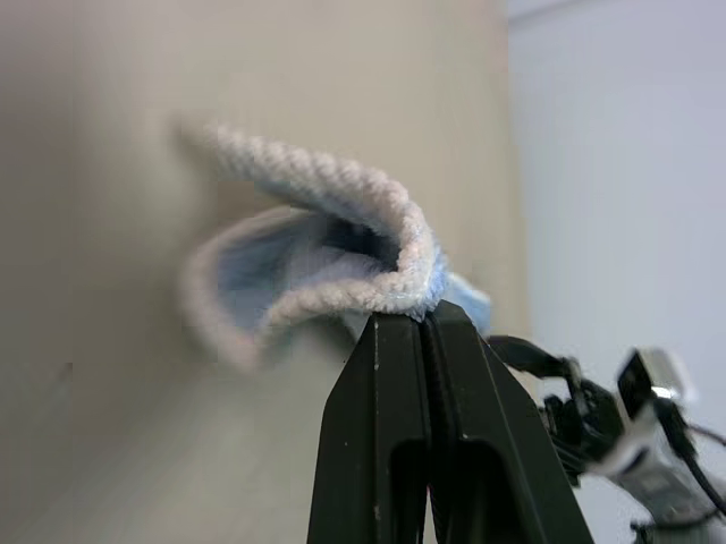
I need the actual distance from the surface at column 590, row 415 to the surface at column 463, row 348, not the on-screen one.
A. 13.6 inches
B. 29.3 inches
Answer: A
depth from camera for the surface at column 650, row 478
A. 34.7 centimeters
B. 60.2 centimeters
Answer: A
